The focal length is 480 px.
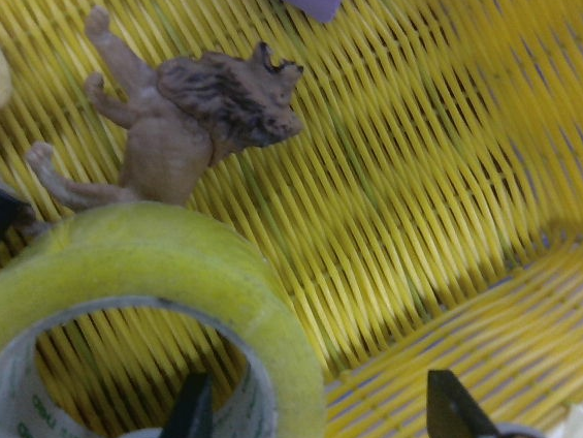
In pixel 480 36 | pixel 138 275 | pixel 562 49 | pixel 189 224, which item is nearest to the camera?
pixel 138 275

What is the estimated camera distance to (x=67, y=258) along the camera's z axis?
0.117 metres

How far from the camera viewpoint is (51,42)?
7.49 inches

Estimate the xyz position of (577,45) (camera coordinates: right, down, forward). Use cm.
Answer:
(10.8, -6.6, 18.4)

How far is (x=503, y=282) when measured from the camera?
0.709 feet

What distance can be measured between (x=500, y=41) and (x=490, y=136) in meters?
0.040

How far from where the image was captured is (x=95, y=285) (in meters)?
0.119

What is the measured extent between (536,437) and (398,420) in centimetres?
7.4

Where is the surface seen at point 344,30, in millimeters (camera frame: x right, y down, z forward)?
(23, -81, 208)

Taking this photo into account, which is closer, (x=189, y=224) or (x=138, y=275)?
(x=138, y=275)

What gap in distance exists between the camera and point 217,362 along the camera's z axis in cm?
19.8

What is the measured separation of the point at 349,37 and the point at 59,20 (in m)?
0.119

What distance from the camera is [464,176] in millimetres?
215

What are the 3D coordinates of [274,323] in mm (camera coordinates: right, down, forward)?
(-5, 29, 131)

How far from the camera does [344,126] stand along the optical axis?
0.210 m

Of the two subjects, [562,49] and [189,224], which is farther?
[562,49]

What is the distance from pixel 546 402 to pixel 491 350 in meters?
0.030

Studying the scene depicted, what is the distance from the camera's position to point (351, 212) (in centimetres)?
21.0

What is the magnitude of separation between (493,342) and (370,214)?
7.1 centimetres

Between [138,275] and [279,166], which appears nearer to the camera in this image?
[138,275]

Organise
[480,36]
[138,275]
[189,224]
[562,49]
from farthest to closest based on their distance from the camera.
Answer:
[480,36]
[562,49]
[189,224]
[138,275]

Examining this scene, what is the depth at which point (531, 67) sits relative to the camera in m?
0.201

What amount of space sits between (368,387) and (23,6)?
0.207 metres
